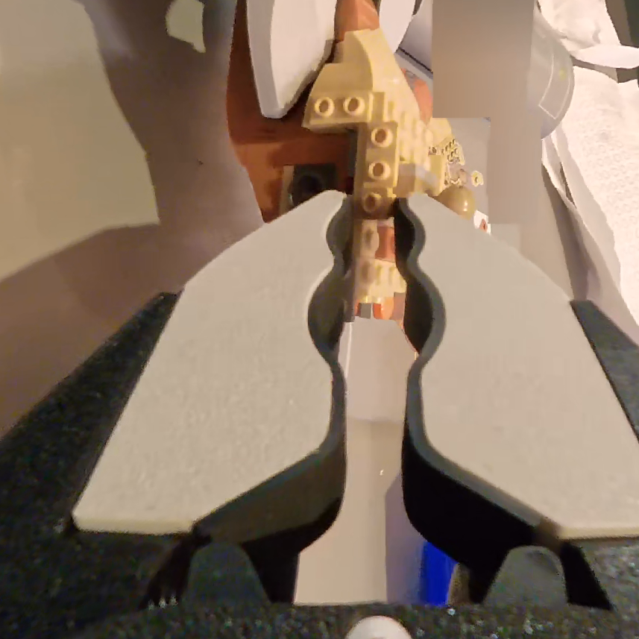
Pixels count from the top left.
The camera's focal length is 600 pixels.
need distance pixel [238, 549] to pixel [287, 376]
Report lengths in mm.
approx. 24 millimeters
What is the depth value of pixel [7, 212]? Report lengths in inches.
approx. 7.0 inches
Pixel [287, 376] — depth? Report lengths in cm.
approx. 8.3 centimeters
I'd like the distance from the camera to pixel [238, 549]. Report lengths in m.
approx. 0.065 meters
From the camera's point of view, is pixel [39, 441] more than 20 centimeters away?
no
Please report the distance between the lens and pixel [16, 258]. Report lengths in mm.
approx. 177 millimeters
